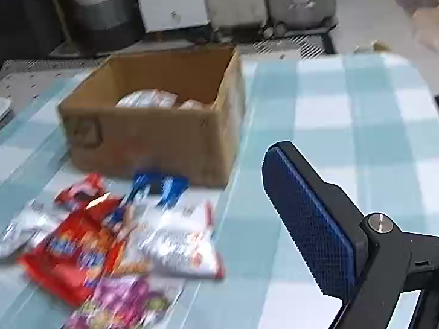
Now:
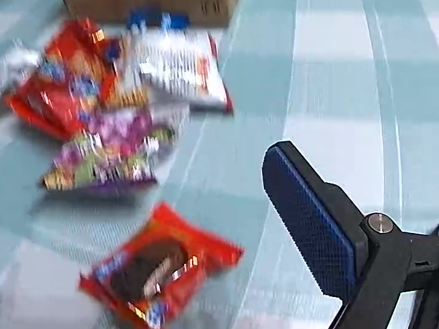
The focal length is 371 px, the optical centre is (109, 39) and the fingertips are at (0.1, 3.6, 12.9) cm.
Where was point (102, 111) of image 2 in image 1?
[106, 278]
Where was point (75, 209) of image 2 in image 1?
out of view
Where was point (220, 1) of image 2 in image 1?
[218, 168]
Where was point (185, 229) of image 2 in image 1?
out of view
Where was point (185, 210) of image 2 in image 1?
out of view
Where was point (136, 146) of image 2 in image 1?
[135, 317]
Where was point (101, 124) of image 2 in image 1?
[106, 291]
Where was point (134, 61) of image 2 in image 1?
[136, 237]
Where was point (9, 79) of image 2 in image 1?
[20, 240]
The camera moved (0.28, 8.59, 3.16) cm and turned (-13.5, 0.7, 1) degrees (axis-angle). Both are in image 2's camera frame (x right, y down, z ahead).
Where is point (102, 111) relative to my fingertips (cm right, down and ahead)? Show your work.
Match in image 1: (106, 278)
Lens distortion: too large to triangulate
Estimated depth ≈ 29.2 cm
Right of the camera = (x - centre x) × depth / focal length = (102 - 109) × 29.2 / 371 = -0.6 cm
Down from the camera = (y - centre y) × depth / focal length = (111 - 39) × 29.2 / 371 = 5.7 cm
Offset = (right, down, depth) - fingertips = (-0.6, 5.7, 29.2) - (0.1, 3.6, 12.9) = (-0.7, 2.1, 16.3) cm
Between the fingers? no
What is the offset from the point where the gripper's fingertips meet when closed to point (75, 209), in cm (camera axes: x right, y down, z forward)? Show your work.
Match in image 1: out of view, so can't triangulate
Estimated depth ≈ 25.6 cm
Right of the camera ≈ -2.5 cm
Down from the camera ≈ 12.7 cm
Offset = (right, down, depth) - fingertips = (-2.5, 12.7, 25.6) - (0.1, 3.6, 12.9) = (-2.6, 9.1, 12.7) cm
Between the fingers? no
